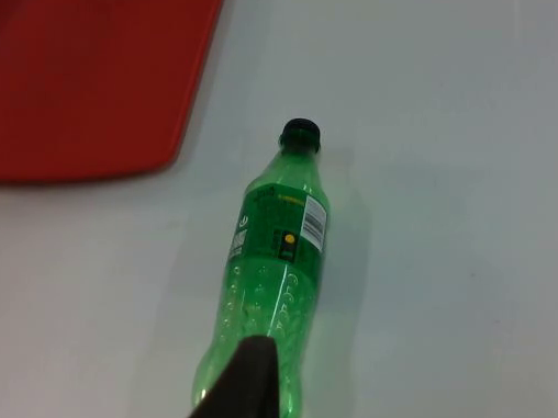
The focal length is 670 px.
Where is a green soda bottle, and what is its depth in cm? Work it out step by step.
Pixel: (272, 267)
Opposite edges: (228, 262), (318, 287)
Size in pixels = sqrt((318 - 228)^2 + (287 - 262)^2) = 93 px
True size: about 5.8 cm
Depth = focal length * true size / size in pixels = 670 * 5.8 / 93 = 41.8 cm
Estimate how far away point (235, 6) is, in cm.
68.5
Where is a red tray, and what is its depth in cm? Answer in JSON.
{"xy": [85, 33], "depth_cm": 66.2}
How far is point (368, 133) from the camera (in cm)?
55.4
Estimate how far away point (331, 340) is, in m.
0.434
